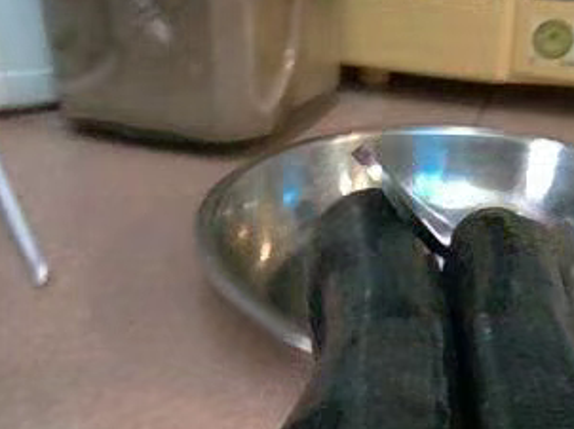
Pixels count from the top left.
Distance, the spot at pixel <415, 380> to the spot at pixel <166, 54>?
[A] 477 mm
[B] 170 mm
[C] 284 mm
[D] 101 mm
C
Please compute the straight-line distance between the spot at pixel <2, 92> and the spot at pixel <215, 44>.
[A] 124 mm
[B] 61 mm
A
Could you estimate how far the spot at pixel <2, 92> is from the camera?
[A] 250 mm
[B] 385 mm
B
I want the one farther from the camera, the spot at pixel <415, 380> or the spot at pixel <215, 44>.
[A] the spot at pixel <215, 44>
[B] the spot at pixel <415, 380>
A
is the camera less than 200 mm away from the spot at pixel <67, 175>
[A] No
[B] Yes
A
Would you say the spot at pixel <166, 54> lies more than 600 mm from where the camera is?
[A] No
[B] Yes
A
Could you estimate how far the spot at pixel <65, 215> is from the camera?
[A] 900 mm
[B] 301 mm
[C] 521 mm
B
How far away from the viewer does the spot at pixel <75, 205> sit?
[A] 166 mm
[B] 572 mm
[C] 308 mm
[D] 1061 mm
C
